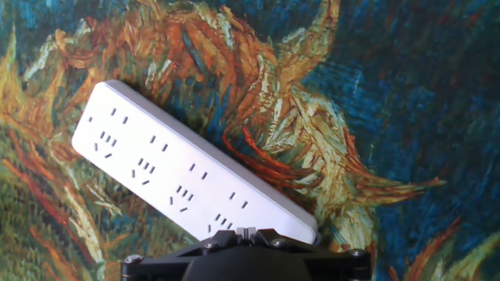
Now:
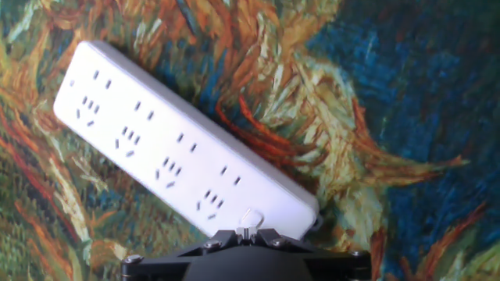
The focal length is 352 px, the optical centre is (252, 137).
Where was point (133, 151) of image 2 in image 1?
[148, 180]
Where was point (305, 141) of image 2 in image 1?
[303, 166]
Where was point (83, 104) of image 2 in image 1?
[100, 138]
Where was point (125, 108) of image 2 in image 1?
[141, 142]
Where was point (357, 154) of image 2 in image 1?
[349, 176]
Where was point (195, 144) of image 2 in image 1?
[206, 172]
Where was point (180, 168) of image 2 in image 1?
[192, 195]
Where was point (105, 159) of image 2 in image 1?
[119, 186]
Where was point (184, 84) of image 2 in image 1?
[193, 117]
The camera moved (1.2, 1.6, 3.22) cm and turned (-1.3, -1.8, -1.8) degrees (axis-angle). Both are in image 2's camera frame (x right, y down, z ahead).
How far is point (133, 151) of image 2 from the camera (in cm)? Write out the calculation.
Match in image 1: (148, 180)
Lens distortion: small
Without the rotation = (148, 180) rotated by (1.3, 1.8, 1.8) degrees = (159, 169)
Shift in x = 159 - 133 = 26 px
Pixels from centre = 159 - 252 = -93 px
Depth = (focal length * move right - pixels from centre * move ahead) / shift = (352 * 1.2 - (-93) * 3.22) / 26 = (422.4 - (-299.46)) / 26 = 721.86 / 26 = 27.8 cm
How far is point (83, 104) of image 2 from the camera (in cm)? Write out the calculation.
Match in image 1: (100, 138)
Lens distortion: small
Without the rotation = (100, 138) rotated by (1.3, 1.8, 1.8) degrees = (113, 126)
Shift in x = 113 - 83 = 30 px
Pixels from centre = 113 - 252 = -139 px
Depth = (focal length * move right - pixels from centre * move ahead) / shift = (352 * 1.2 - (-139) * 3.22) / 30 = (422.4 - (-447.58)) / 30 = 869.98 / 30 = 29.0 cm
